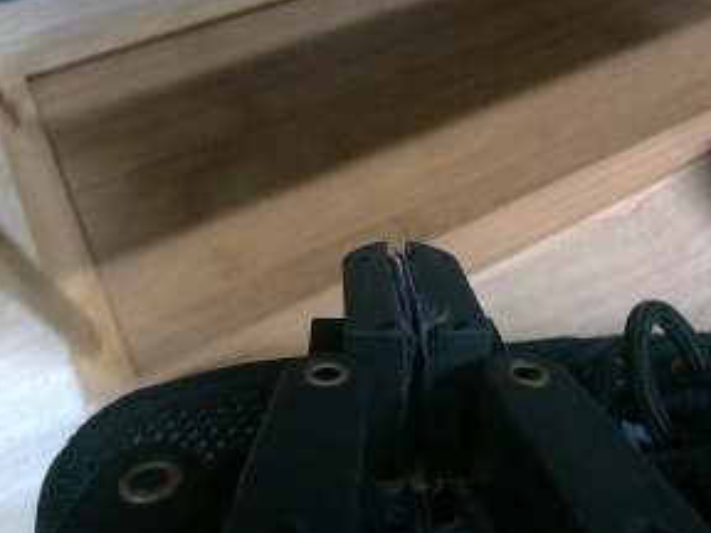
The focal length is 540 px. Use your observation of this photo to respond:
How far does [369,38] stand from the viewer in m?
0.315

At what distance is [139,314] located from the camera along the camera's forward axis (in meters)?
0.220

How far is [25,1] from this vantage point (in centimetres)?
32.3

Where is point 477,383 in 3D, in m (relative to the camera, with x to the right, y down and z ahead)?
(0.018, 0.017, 0.079)

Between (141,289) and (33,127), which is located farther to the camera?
(33,127)

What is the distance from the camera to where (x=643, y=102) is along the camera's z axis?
0.981ft

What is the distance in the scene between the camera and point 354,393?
0.231 feet

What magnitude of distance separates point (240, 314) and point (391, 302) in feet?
0.472

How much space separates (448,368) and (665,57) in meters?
0.320

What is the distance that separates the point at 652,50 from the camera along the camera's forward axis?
0.321 metres

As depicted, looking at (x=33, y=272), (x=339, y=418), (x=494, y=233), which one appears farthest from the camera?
(x=494, y=233)

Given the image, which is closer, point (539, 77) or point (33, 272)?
point (33, 272)

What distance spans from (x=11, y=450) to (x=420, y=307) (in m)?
0.186

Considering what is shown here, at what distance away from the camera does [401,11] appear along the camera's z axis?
32.8 cm

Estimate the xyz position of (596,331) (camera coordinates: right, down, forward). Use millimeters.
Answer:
(104, 28, 234)

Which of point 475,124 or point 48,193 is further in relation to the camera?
point 475,124

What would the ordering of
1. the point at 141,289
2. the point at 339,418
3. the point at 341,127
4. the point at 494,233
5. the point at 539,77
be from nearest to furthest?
the point at 339,418, the point at 141,289, the point at 494,233, the point at 341,127, the point at 539,77

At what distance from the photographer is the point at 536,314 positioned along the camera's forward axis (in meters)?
0.236

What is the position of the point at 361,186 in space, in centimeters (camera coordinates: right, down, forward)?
(0.3, -3.9, 26.1)

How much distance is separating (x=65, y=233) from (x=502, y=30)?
0.266 meters

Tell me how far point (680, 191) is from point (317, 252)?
189 millimetres

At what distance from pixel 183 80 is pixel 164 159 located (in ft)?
0.183

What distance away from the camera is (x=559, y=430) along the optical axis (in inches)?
2.49
